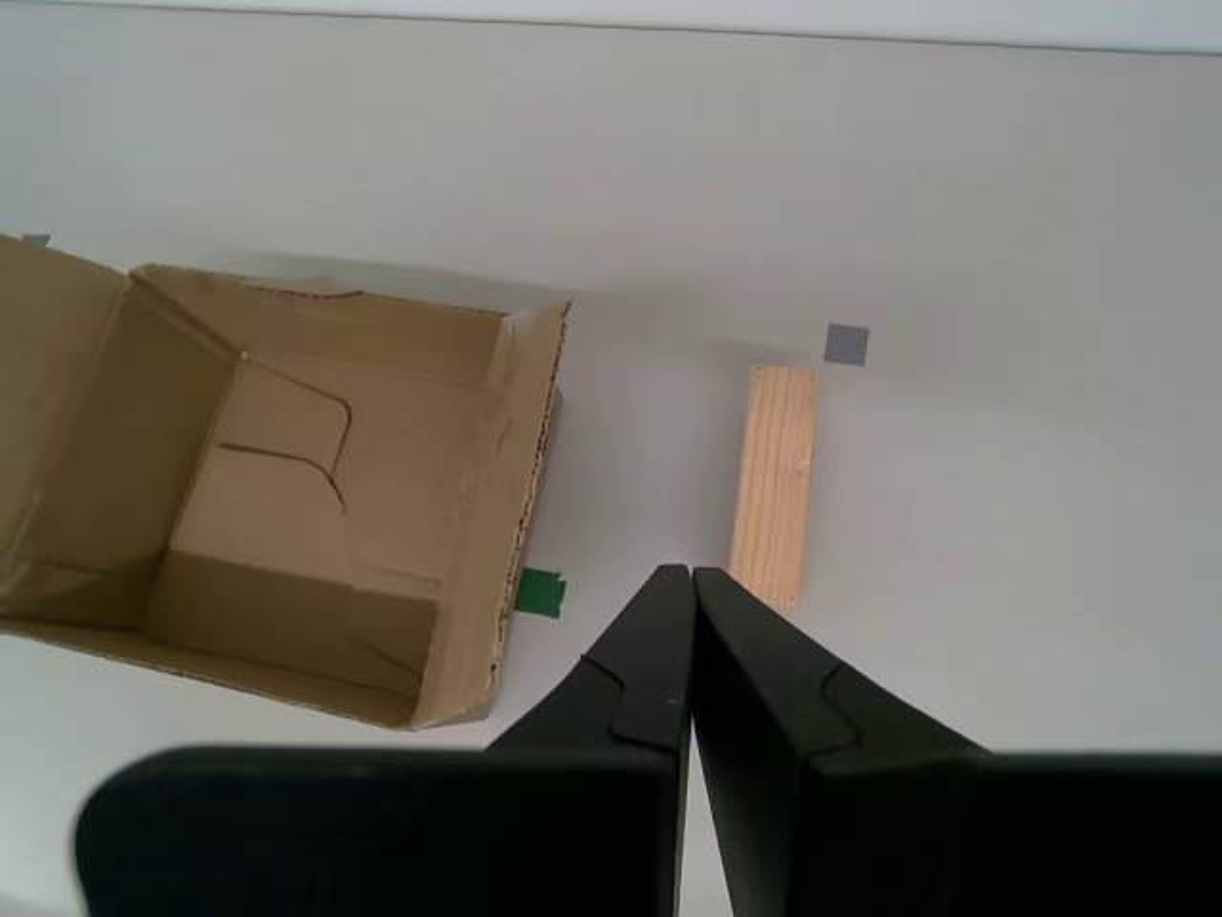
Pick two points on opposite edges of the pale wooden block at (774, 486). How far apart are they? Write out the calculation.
Physical size: about 3.6 cm
Edge pixels: (738, 482), (810, 491)
Apparent size = sqrt((810 - 738)^2 + (491 - 482)^2) = 73 px
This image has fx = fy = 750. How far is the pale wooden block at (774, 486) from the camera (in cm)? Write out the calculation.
Depth = focal length * physical size / apparent size = 750 * 3.6 / 73 = 37.0 cm
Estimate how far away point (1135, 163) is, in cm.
47.3
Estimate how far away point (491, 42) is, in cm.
55.9
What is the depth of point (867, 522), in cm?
42.9
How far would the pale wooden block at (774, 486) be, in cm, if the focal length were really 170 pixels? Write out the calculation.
Depth = focal length * physical size / apparent size = 170 * 3.6 / 73 = 8.4 cm
